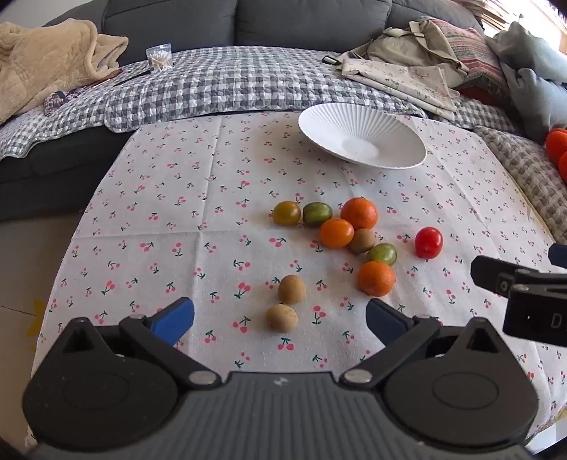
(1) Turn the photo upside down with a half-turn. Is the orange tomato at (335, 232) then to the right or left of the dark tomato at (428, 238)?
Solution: Right
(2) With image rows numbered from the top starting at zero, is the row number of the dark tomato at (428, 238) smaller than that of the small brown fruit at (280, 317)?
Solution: Yes
